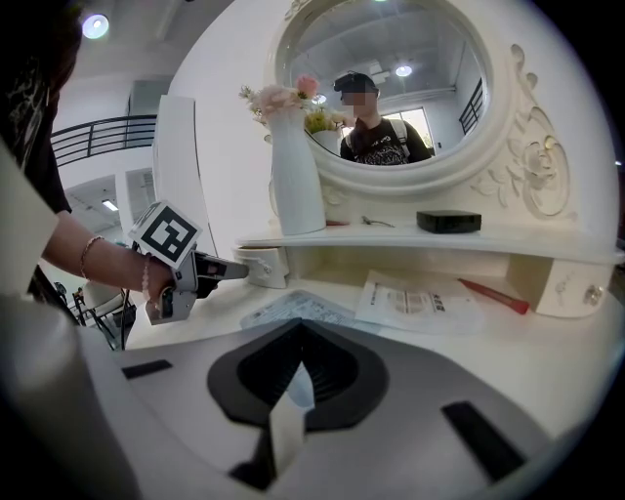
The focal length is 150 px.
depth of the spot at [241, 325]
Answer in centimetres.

~18 cm

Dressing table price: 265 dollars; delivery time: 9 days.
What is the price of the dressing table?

The dressing table costs 265 dollars.

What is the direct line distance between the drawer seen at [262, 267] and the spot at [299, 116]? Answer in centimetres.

~29 cm

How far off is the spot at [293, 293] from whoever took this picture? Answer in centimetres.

~24 cm

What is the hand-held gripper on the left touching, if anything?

Its tip is at the small white drawer on the left side of the dressing table.

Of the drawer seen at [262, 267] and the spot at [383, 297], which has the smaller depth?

the spot at [383, 297]

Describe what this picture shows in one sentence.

A wide-angle view shows a white dressing table with a mirror, a vase of flowers and a few small items, while a person's hand holds a gripper with a black-and-white marker on the left.

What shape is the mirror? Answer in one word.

Round

